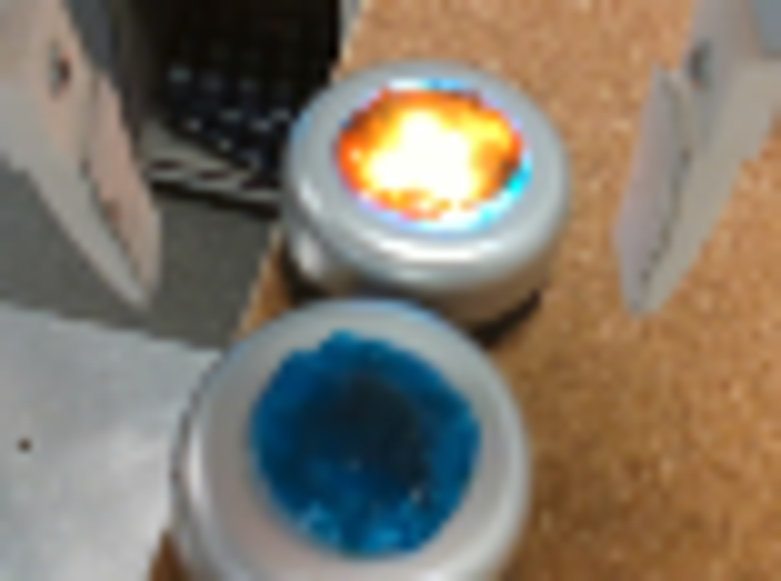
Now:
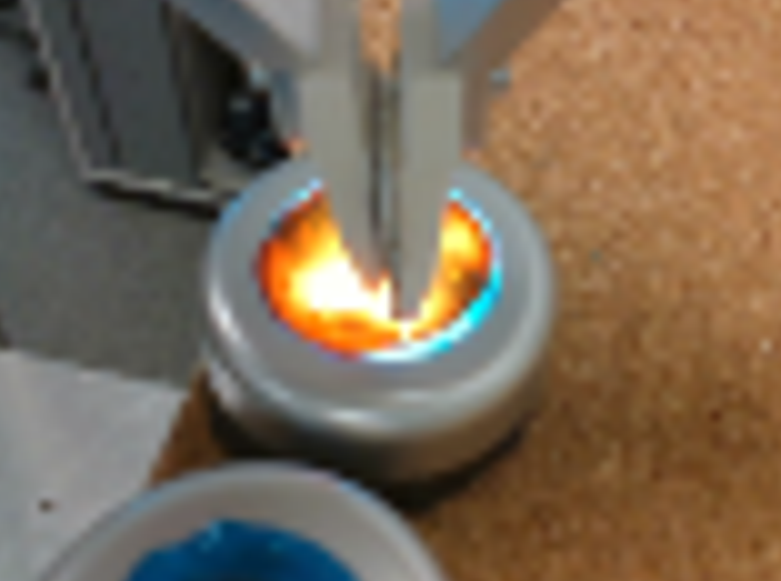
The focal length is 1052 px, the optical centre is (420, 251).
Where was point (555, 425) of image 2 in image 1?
[563, 296]
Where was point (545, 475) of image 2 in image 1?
[556, 334]
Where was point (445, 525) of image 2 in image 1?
hidden
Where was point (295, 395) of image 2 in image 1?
[370, 253]
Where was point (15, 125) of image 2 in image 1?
out of view
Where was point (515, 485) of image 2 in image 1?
[533, 341]
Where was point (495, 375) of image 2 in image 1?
[528, 240]
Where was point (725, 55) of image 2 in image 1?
[691, 3]
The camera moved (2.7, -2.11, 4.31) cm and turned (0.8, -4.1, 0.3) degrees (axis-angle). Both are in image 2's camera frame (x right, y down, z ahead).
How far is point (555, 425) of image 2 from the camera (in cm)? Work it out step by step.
Same point in image 1: (563, 296)
Lens distortion: small
Corrected for the turn = (563, 296) rotated by (-0.8, 4.1, -0.3) degrees = (641, 310)
Disparity in y = 310 − 425 = -115 px
Pixels from centre = 310 − 251 = 59 px
Depth = (focal length × move down − pixels from centre × move ahead) / disparity = (1052 × (-2.11) − 59 × 4.31) / (-115) = (-2219.72 − 254.29) / (-115) = -2474.01 / (-115) = 21.5 cm
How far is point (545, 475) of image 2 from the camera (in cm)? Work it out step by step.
Same point in image 1: (556, 334)
Lens distortion: small
Corrected for the turn = (556, 334) rotated by (-0.8, 4.1, -0.3) degrees = (634, 349)
Disparity in y = 349 − 475 = -126 px
Pixels from centre = 349 − 251 = 98 px
Depth = (focal length × move down − pixels from centre × move ahead) / disparity = (1052 × (-2.11) − 98 × 4.31) / (-126) = (-2219.72 − 422.38) / (-126) = -2642.1 / (-126) = 21.0 cm
